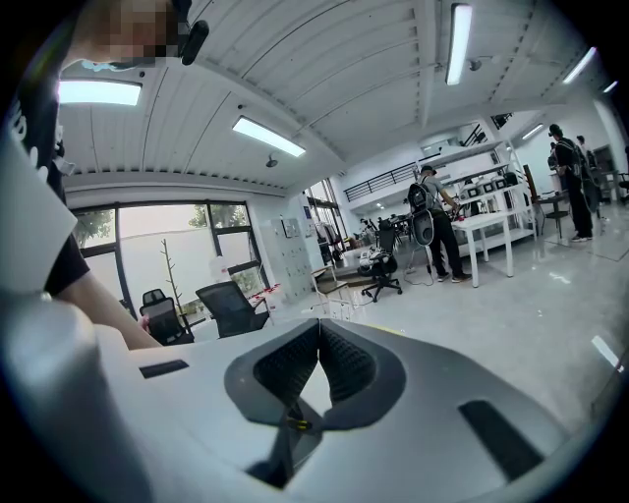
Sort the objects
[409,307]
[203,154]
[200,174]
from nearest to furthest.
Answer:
[409,307] → [203,154] → [200,174]

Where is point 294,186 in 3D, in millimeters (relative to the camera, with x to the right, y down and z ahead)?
(-684, -1845, 4174)

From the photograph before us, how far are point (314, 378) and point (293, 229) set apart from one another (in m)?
3.12

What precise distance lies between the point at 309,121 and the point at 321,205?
3403 millimetres

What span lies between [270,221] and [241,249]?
3.278ft

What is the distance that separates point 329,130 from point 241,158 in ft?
5.62

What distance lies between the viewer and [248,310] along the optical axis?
135.8 centimetres

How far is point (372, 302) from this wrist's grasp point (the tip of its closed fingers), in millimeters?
2316

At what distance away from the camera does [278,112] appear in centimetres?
144.7

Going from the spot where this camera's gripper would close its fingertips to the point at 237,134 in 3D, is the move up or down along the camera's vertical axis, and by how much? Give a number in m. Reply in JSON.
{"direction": "up", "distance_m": 1.770}

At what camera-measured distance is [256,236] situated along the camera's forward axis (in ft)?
11.52

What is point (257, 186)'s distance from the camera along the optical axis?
3470 mm

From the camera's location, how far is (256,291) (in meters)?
3.31

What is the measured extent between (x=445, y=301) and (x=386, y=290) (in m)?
1.00

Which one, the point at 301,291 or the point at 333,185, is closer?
the point at 301,291

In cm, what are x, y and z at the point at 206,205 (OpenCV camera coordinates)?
(-234.7, -90.7, 266.7)

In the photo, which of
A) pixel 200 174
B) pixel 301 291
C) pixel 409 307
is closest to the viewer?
pixel 409 307

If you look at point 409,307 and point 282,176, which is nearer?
point 409,307

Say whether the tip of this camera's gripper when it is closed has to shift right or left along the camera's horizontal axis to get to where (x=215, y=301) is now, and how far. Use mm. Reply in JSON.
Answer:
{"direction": "left", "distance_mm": 1003}

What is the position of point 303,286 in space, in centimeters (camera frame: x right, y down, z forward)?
(-33.9, 90.0, 344.6)

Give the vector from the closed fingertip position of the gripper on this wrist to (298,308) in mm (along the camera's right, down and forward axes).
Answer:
(-367, 1125, 2649)

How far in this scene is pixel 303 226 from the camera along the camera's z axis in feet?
14.33

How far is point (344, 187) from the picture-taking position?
5.45 metres

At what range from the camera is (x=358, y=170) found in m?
5.05

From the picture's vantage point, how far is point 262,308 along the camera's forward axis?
2.50m

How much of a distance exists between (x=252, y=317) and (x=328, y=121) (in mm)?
3053

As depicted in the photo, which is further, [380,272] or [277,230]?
[277,230]
